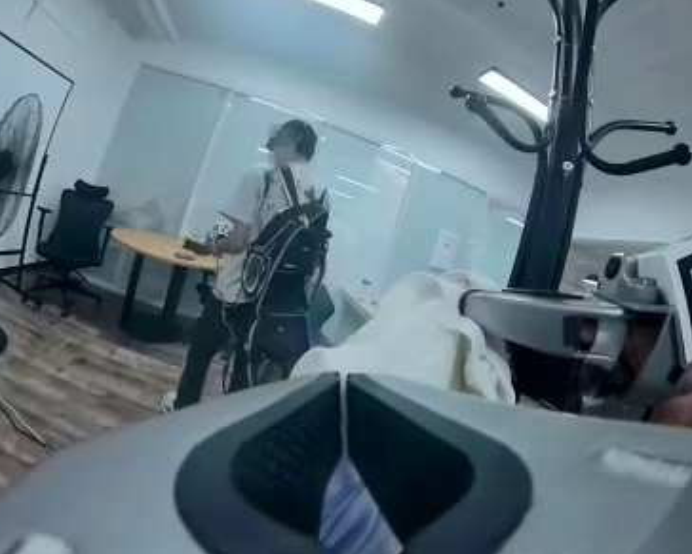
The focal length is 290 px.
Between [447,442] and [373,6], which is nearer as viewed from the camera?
[447,442]

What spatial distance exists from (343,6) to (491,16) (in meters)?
1.50

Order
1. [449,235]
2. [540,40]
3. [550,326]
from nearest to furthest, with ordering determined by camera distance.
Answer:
[550,326], [540,40], [449,235]

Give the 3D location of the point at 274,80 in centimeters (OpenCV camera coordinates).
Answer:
(-75.5, -204.4, 252.6)

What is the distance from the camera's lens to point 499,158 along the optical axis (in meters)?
3.34

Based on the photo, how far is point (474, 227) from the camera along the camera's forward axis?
11.150ft

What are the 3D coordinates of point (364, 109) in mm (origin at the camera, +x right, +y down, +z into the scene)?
(209, -1844, 2825)

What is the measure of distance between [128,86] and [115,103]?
0.23m

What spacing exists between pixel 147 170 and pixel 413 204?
2904mm

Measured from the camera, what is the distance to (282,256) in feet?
3.36

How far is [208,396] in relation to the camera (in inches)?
67.93

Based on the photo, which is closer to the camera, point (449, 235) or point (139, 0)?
point (139, 0)

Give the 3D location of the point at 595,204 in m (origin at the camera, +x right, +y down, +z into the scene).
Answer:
(3.027, -0.768, 2.752)

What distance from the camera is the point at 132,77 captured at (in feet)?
7.01

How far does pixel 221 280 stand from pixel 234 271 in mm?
84

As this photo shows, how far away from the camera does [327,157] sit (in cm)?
284.9

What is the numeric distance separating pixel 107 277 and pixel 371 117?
132.20 inches

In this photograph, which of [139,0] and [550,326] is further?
[139,0]

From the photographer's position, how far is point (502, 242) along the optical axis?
3577mm

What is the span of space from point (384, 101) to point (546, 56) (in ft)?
6.00

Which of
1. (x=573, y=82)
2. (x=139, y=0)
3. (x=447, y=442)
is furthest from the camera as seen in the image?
(x=139, y=0)

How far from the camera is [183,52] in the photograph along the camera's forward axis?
7.246 ft

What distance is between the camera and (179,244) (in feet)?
7.70
